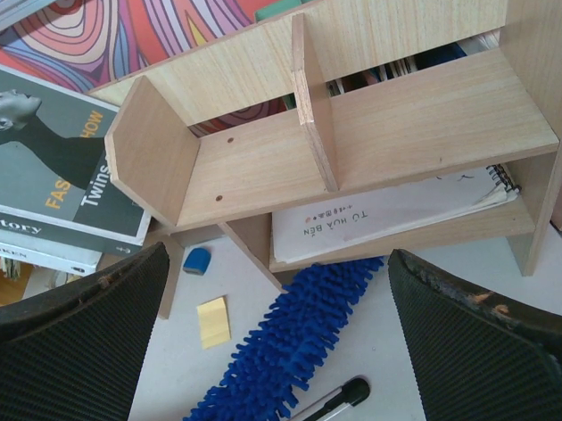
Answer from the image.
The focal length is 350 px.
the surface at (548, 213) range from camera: 0.350 metres
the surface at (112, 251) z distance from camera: 0.369 metres
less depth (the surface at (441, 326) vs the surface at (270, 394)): The surface at (441, 326)
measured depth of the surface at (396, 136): 0.347 metres
